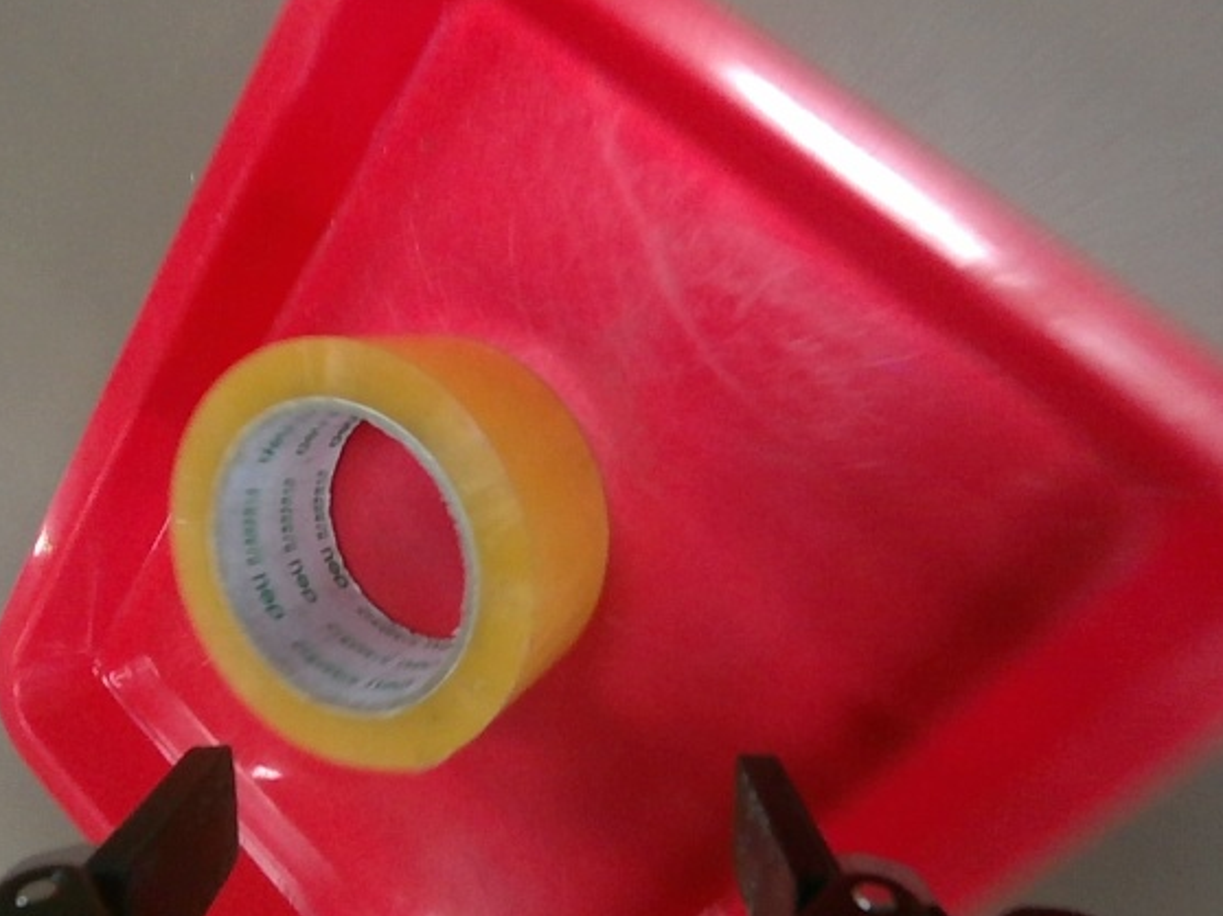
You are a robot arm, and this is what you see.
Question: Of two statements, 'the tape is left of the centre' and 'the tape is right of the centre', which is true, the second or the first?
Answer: the first

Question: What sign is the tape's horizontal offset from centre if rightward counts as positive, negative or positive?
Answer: negative

